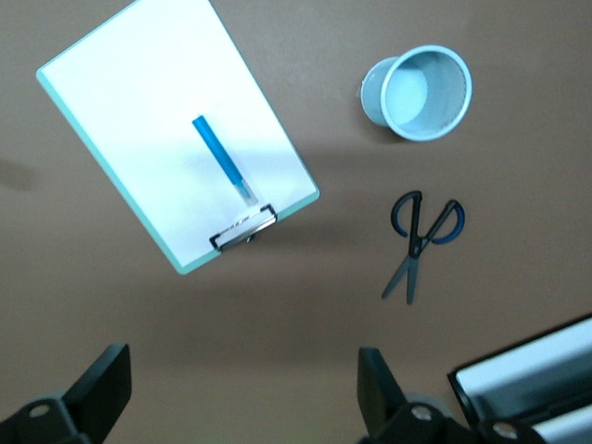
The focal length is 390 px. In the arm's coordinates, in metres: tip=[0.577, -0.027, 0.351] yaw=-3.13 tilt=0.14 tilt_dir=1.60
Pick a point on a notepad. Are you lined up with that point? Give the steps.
Notepad: at (163, 66)
Spot straight below the gripper: (261, 192)
Gap right in the image ≈ -0.114 m
Gap up in the image ≈ 0.154 m
Image right, in the arm's axes = (cos(yaw), sin(yaw)) = (cos(-3.13), sin(-3.13)) = (-1.000, -0.012)
Image up, in the arm's axes = (-sin(yaw), cos(yaw)) = (0.012, -1.000)
Move = gap right × image right + gap up × image up = -0.114 × (-1.000, -0.012) + 0.154 × (0.012, -1.000) = (0.116, -0.153) m
Goal = tip + move = (0.577, -0.027) + (0.116, -0.153) = (0.693, -0.180) m
Distance to move = √(0.116² + (-0.153)²) = 0.192 m
Lined up (within 0.02 m)? 0.192 ≥ 0.02, so no
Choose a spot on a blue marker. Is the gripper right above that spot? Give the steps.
Blue marker: at (223, 158)
Spot straight below the gripper: (261, 192)
Gap right in the image ≈ -0.045 m
Gap up in the image ≈ 0.046 m
Image right, in the arm's axes = (cos(yaw), sin(yaw)) = (cos(-3.13), sin(-3.13)) = (-1.000, -0.012)
Image up, in the arm's axes = (-sin(yaw), cos(yaw)) = (0.012, -1.000)
Move = gap right × image right + gap up × image up = -0.045 × (-1.000, -0.012) + 0.046 × (0.012, -1.000) = (0.046, -0.045) m
Goal = tip + move = (0.577, -0.027) + (0.046, -0.045) = (0.623, -0.072) m
Distance to move = √(0.046² + (-0.045)²) = 0.064 m
Lined up (within 0.02 m)? 0.064 ≥ 0.02, so no
